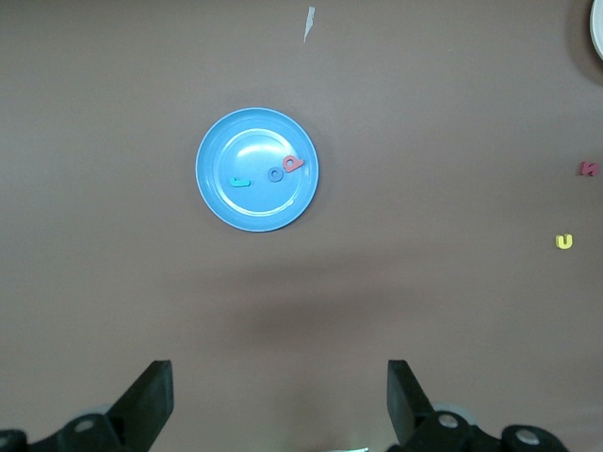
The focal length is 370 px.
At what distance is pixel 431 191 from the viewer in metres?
0.616

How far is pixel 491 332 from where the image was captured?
0.652 m

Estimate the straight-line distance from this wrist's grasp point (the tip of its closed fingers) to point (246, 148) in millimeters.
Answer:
483

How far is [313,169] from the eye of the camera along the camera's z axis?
1.939 feet

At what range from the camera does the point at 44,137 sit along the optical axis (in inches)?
23.74

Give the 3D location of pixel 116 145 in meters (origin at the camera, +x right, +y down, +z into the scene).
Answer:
(-0.314, -0.141, 0.605)

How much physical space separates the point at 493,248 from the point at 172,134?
57.8cm

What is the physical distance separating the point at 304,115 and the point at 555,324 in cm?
57.8

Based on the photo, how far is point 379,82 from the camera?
1.937 ft

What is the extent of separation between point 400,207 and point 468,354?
0.299m

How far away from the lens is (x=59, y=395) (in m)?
0.670

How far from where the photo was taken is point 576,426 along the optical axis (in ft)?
2.230

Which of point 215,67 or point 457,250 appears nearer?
point 215,67

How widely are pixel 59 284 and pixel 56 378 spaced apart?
0.179 m

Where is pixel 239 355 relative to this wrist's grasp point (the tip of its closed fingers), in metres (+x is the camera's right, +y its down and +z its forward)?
(-0.106, 0.164, 0.494)

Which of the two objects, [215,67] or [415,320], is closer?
[215,67]

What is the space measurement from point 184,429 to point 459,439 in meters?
0.718

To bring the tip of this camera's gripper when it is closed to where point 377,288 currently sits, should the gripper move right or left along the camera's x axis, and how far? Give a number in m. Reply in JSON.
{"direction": "right", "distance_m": 0.138}

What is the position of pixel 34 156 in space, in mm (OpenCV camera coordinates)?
(-454, -123, 608)

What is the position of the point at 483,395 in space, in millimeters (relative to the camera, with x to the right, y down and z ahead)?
(332, 307, 670)

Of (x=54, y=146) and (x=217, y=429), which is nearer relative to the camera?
(x=54, y=146)

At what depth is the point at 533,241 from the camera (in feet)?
2.062

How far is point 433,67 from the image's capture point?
587 millimetres

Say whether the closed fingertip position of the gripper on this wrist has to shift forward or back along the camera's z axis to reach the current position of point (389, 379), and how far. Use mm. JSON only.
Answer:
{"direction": "back", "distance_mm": 20}

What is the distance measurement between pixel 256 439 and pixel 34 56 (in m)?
0.765
